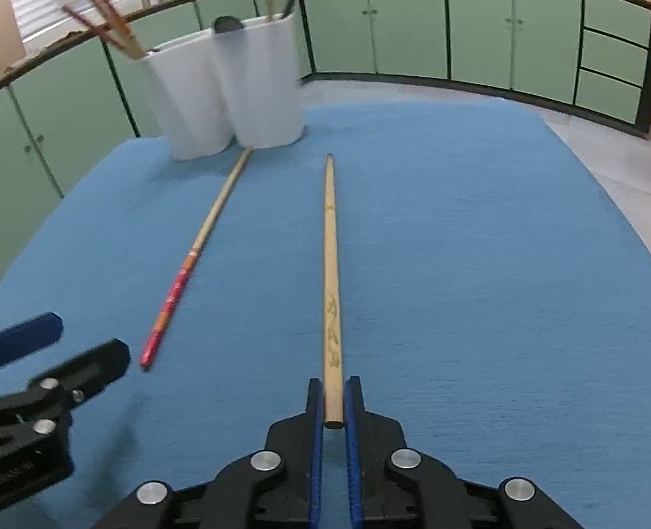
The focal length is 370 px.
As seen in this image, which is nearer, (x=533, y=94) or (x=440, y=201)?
(x=440, y=201)

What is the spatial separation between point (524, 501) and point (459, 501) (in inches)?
0.57

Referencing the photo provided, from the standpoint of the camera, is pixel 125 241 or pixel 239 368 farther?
pixel 125 241

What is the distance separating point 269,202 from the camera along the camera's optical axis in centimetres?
27.6

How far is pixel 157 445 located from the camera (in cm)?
14.6

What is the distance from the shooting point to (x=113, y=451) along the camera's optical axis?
145mm

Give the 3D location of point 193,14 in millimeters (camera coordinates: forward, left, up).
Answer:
(1354, 616, 1185)

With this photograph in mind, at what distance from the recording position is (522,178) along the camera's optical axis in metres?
0.260

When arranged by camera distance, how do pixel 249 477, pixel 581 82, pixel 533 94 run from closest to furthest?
pixel 249 477 < pixel 581 82 < pixel 533 94

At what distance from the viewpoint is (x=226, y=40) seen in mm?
256

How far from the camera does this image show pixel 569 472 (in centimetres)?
10.7

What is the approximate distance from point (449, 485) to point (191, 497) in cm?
5.7

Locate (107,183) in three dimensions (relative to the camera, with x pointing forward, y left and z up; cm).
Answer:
(38.0, 26.1, 10.2)

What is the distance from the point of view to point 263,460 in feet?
0.244

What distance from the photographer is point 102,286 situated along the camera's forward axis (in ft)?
0.788

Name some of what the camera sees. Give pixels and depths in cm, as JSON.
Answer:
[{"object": "white utensil holder", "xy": [236, 83], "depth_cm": 28.8}, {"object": "blue table", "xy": [542, 305], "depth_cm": 17.1}, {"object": "plain wooden chopstick", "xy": [330, 269], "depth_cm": 18.7}]

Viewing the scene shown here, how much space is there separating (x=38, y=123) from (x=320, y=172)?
134.5 centimetres

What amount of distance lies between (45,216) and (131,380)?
139.4 cm
